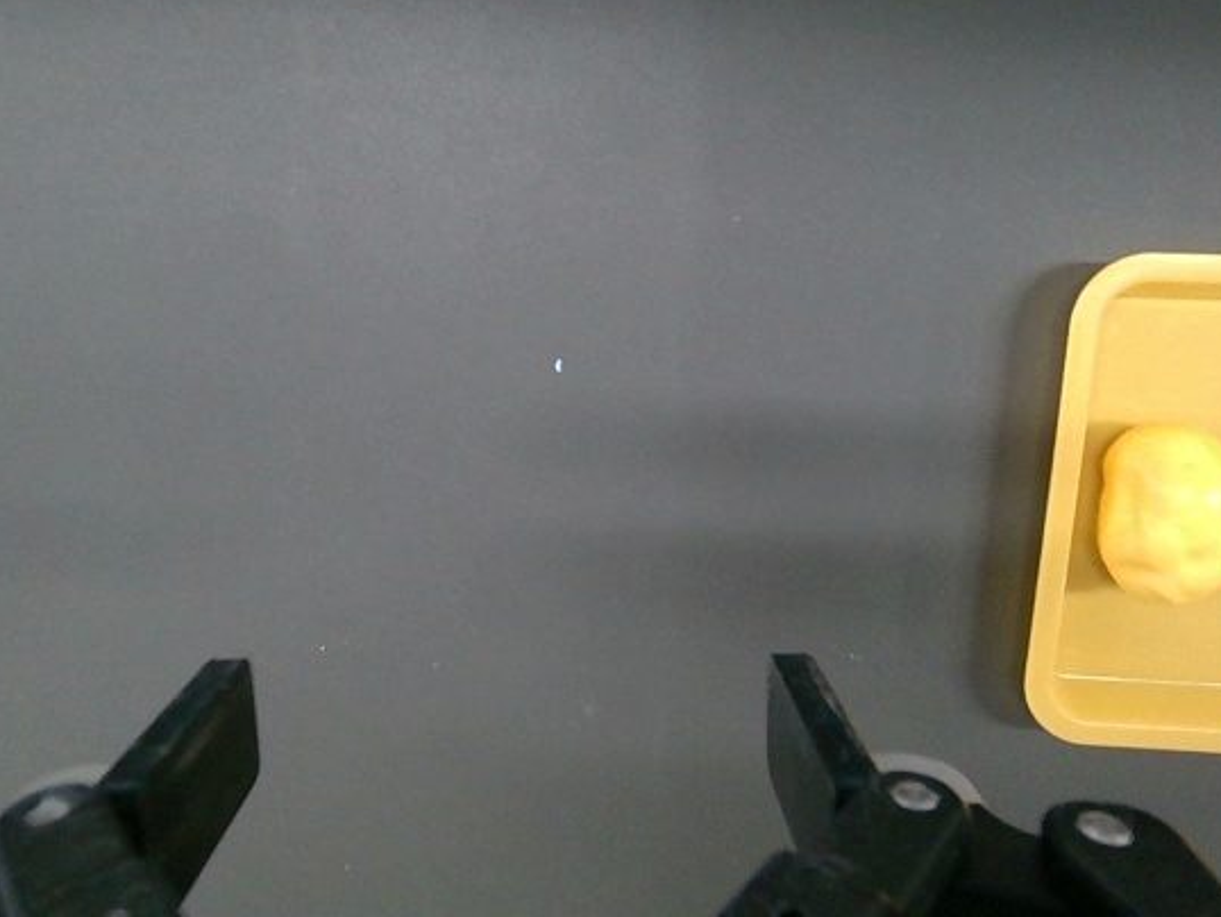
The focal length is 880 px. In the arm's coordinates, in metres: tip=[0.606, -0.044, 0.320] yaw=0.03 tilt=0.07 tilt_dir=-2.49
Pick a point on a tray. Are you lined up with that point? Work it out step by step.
Tray: pixel (1176, 337)
Where the gripper would land: (587, 417)
Offset right in the image ≈ 0.309 m
Offset up in the image ≈ 0.040 m
Image right, in the arm's axes = (cos(yaw), sin(yaw)) = (cos(0.03), sin(0.03)) = (1.000, 0.030)
Image up, in the arm's axes = (-sin(yaw), cos(yaw)) = (-0.030, 1.000)
Move = offset right × image right + offset up × image up = 0.309 × (1.000, 0.030) + 0.040 × (-0.030, 1.000) = (0.308, 0.049) m
Target = tip + move = (0.606, -0.044) + (0.308, 0.049) = (0.914, 0.005) m
Distance to move = √(0.308² + 0.049²) = 0.312 m
Lined up (within 0.02 m)? 0.312 ≥ 0.02, so no
